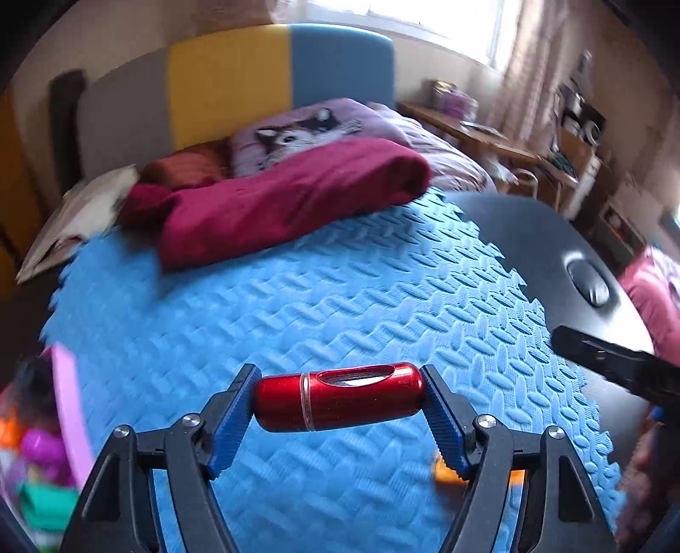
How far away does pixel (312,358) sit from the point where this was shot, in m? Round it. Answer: approx. 0.18m
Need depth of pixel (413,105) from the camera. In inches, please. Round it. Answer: approx. 37in
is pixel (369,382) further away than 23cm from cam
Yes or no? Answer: no
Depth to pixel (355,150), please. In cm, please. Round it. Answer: approx. 28cm
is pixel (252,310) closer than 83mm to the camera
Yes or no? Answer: no
